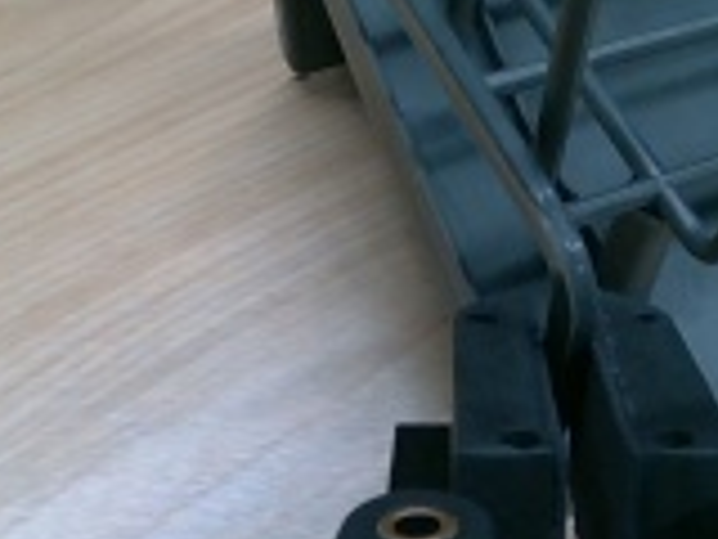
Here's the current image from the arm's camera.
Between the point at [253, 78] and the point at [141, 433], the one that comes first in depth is the point at [141, 433].
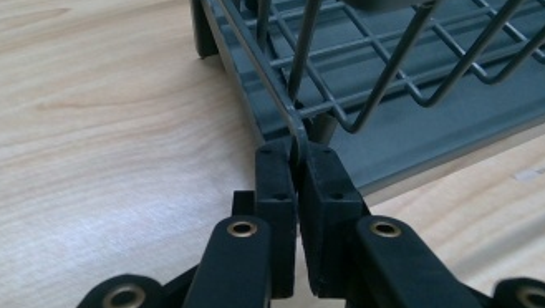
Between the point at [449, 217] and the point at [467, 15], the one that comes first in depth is the point at [449, 217].
